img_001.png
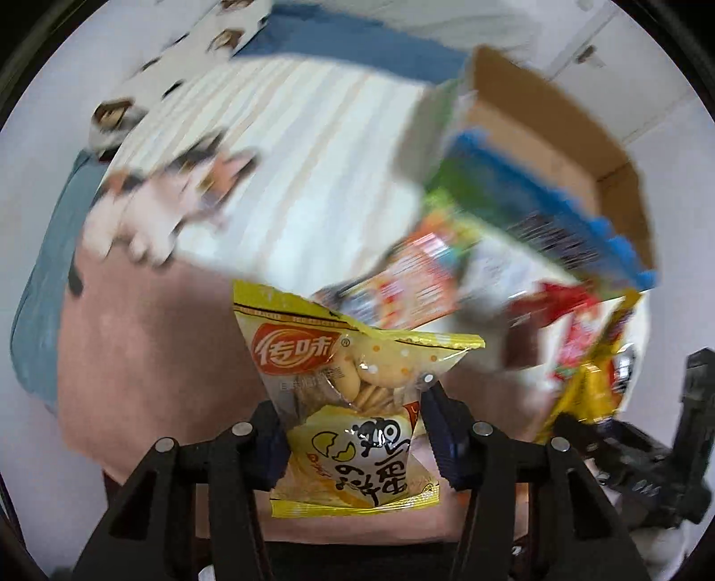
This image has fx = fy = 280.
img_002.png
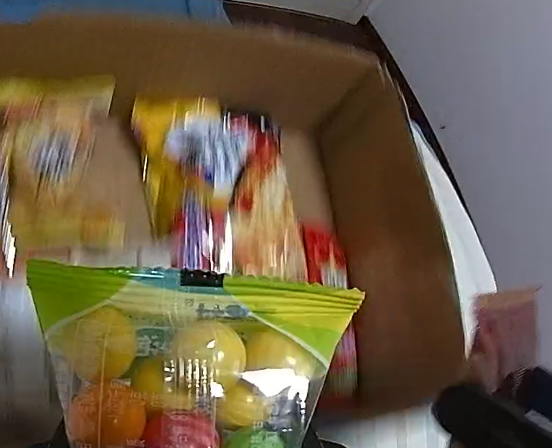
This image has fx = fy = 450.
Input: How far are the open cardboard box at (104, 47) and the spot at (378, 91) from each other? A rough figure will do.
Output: approx. 188 millimetres
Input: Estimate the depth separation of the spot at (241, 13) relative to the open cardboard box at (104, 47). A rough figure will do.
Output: approx. 1455 millimetres
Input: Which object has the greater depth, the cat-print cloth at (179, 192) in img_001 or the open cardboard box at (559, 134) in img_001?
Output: the open cardboard box
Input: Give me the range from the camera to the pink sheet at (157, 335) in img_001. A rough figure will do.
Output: approx. 236 millimetres
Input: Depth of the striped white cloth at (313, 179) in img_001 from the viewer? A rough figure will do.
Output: approx. 263 millimetres
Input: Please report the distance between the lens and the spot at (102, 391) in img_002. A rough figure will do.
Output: approx. 79 millimetres
